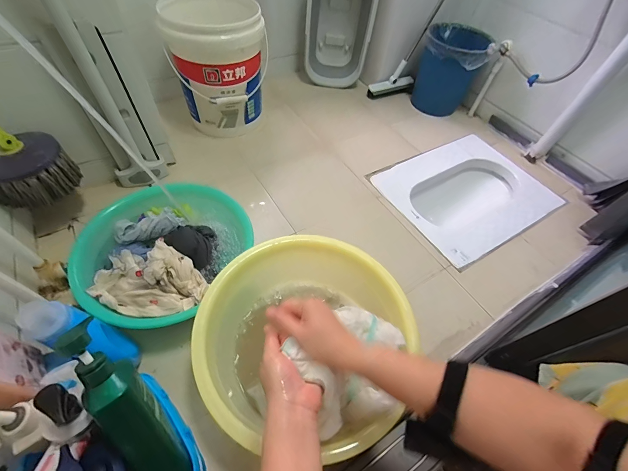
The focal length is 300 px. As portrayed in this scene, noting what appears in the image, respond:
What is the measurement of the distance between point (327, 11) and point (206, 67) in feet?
2.28

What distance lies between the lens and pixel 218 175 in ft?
3.12

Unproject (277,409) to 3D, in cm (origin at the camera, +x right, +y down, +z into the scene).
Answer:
(-3.8, 18.3, 31.5)

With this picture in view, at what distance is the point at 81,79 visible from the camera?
0.66 meters

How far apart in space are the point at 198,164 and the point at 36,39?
0.45 meters

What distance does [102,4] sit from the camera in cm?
61.5

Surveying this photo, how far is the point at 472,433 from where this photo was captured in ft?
0.92

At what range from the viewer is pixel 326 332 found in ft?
1.21

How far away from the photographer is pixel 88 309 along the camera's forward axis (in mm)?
579

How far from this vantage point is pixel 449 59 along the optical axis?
3.519 ft

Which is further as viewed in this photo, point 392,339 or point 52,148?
point 52,148

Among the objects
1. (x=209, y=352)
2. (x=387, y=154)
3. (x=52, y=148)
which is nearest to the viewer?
(x=209, y=352)

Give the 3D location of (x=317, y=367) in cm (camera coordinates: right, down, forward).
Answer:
(0.4, 16.3, 37.0)

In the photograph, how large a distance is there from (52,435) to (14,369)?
13.5 cm

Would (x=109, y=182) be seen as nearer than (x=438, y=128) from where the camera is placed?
Yes

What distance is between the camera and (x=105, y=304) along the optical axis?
1.937 ft

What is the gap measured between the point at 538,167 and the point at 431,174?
443 mm

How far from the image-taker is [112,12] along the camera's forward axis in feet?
2.10

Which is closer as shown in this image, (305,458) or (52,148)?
(305,458)

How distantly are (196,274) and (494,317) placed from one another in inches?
28.49

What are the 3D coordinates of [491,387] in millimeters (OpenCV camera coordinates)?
(170, 146, 287)

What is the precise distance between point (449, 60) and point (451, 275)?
791 mm

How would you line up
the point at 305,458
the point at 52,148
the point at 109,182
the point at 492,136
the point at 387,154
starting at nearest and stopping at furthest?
1. the point at 305,458
2. the point at 52,148
3. the point at 109,182
4. the point at 387,154
5. the point at 492,136
